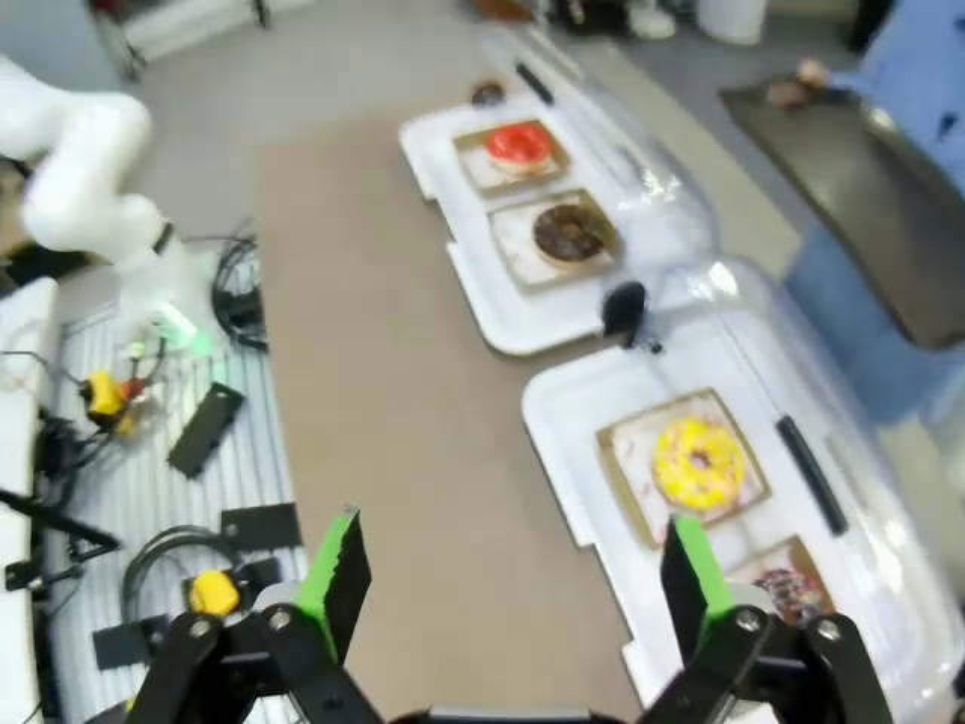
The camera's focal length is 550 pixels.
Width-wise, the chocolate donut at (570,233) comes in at ninety-four millimetres.
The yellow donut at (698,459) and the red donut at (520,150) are four hundred eighty-nine millimetres apart.
